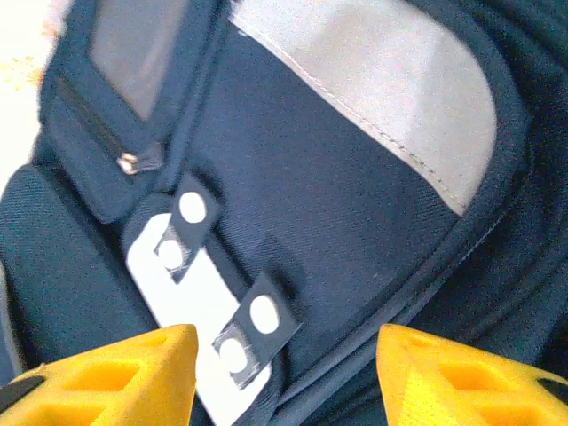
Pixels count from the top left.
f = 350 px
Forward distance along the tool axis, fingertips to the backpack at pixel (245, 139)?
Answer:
Still 8.3 centimeters.
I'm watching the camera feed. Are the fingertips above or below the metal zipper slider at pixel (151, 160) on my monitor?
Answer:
The fingertips appear below the metal zipper slider at pixel (151, 160) in the image.
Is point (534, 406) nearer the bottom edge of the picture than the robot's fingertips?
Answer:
Yes.
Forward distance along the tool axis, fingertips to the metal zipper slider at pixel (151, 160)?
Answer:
Still 10.7 centimeters.
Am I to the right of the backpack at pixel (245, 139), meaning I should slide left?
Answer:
yes
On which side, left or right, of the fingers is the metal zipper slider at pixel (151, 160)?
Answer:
Left, I think.
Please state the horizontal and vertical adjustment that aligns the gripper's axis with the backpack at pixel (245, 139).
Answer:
You'd move 1.9 centimeters left and 3.3 centimeters up.
